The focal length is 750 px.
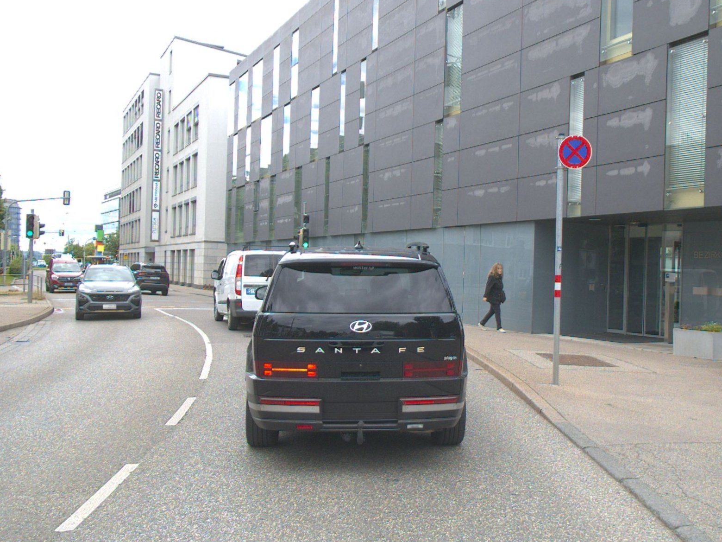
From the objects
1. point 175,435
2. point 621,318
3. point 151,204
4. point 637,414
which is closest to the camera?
point 175,435

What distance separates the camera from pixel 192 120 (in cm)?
5879

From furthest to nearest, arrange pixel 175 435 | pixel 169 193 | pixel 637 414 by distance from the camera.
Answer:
pixel 169 193
pixel 637 414
pixel 175 435

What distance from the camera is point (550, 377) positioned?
993 cm

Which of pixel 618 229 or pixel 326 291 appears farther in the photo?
pixel 618 229

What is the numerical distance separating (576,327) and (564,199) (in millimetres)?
3604

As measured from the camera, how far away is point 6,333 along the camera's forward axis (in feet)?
59.8

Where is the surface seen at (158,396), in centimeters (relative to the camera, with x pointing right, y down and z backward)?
(-246, 145, -921)

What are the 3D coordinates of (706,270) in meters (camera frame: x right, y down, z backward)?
(8.18, -0.01, -17.37)

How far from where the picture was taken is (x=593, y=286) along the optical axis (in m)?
19.6

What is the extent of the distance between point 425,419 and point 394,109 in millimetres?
21723

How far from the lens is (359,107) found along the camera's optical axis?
29.1m

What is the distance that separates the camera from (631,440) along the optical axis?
21.6 ft

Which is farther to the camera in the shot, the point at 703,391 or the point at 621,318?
the point at 621,318

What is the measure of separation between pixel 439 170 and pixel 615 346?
9.56 m

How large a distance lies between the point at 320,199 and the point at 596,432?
26443mm

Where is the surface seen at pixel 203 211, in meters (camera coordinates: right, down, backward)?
(-11.45, -4.12, -54.76)

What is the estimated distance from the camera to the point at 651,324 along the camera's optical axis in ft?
67.5

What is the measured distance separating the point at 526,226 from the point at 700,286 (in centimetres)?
445

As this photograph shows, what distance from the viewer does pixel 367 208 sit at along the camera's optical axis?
94.2ft

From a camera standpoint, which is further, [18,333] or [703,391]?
[18,333]

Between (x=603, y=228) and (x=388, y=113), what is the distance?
978cm

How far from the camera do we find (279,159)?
3826 cm
